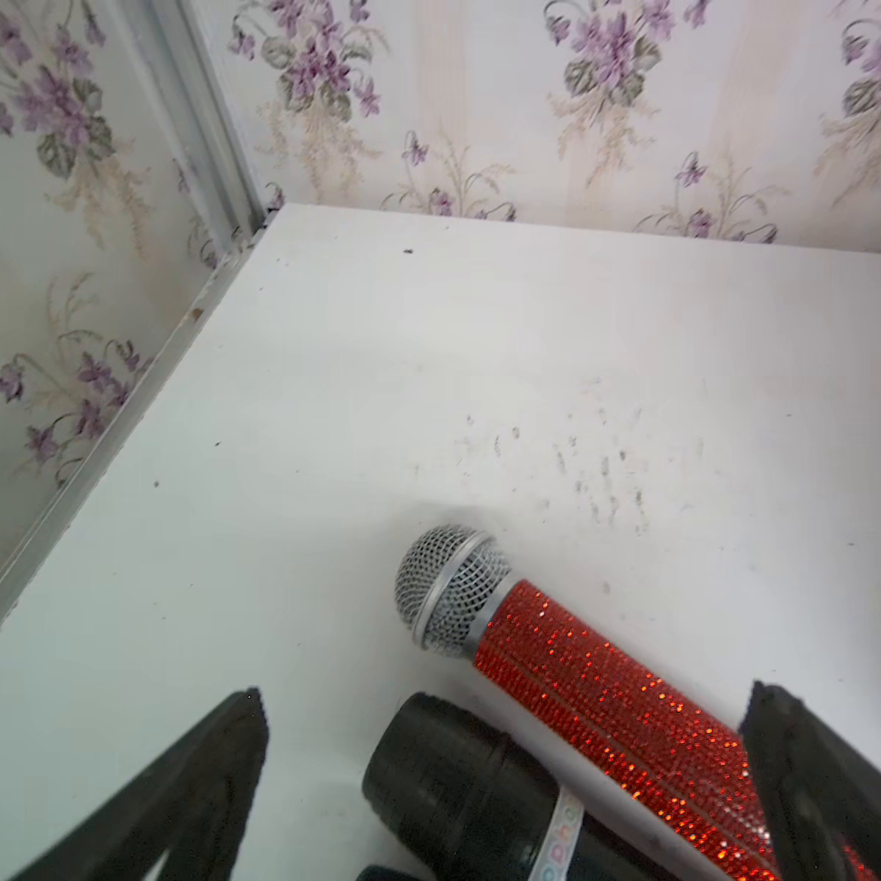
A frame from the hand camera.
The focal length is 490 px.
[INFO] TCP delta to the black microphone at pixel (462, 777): Left 1.6cm, down 7.7cm and forward 3.4cm
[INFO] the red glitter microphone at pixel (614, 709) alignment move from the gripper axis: Right 3.7cm and down 7.4cm
